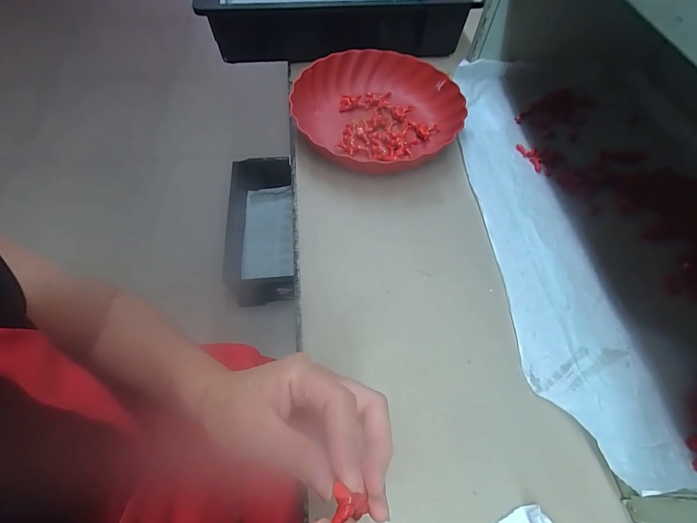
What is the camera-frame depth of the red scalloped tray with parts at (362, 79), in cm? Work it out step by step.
Opposite edges: (289, 110), (467, 110)
Physical size parallel to the image plane ~ 26.1 cm
Size in pixels = 467 - 289 = 178 px
Focal length ~ 340 px
Distance = focal length * physical size / size in pixels = 340 * 26.1 / 178 = 49.9 cm
